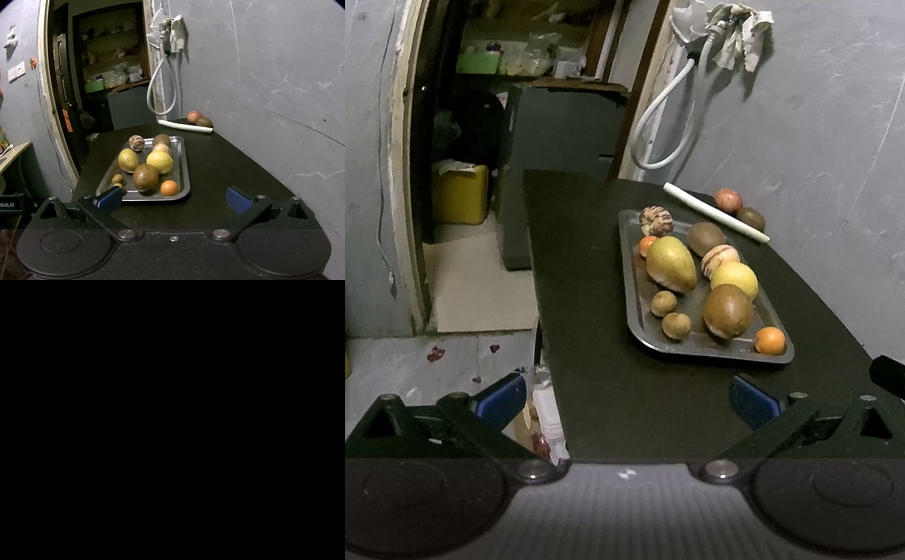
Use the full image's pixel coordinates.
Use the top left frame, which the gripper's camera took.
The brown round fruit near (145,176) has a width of 5.9 centimeters.
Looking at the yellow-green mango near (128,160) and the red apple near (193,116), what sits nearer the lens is the yellow-green mango.
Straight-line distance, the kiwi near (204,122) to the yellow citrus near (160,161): 31.2 centimeters.
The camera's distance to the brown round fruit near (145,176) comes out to 31.3 centimeters.
